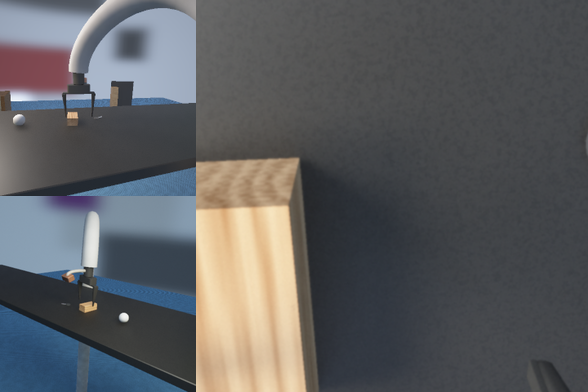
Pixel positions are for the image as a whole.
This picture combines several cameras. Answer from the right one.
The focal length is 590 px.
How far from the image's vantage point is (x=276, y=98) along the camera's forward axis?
141 mm

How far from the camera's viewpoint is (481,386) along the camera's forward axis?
0.180m

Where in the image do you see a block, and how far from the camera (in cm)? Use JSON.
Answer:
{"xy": [216, 291], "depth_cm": 12.8}

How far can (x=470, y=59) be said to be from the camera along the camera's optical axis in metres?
0.140

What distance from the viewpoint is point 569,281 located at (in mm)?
167

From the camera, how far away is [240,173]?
13.8cm

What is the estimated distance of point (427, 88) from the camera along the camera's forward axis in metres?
0.142

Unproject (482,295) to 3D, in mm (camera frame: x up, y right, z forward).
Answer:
(-28, 25, 167)

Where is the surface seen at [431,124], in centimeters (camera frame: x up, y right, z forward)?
(1.8, 1.0, 14.6)

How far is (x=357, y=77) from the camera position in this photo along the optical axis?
5.51 inches

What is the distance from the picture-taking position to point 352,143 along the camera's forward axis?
14.7 cm
